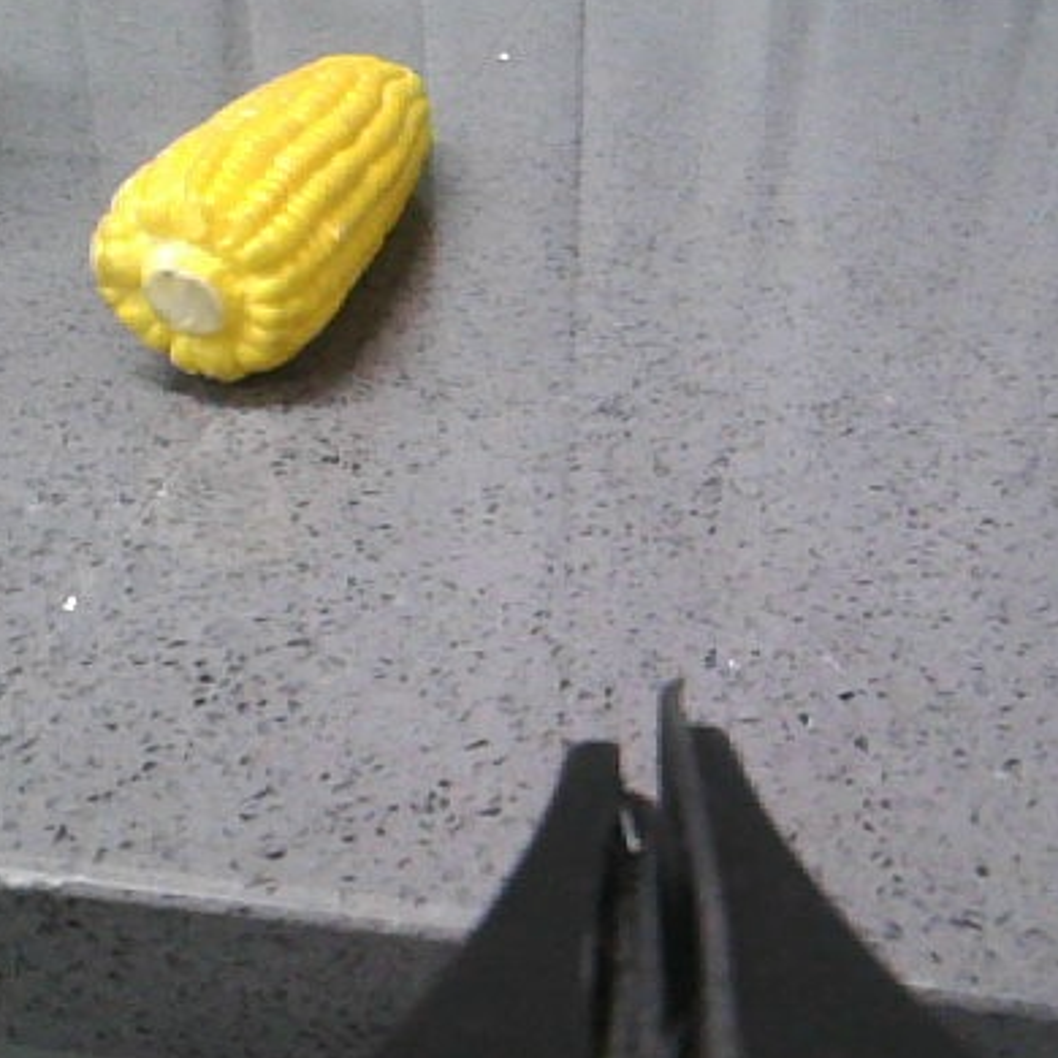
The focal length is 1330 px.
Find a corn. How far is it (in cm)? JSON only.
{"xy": [234, 245], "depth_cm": 27.8}
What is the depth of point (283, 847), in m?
0.191
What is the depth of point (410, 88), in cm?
39.0
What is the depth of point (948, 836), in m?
0.201
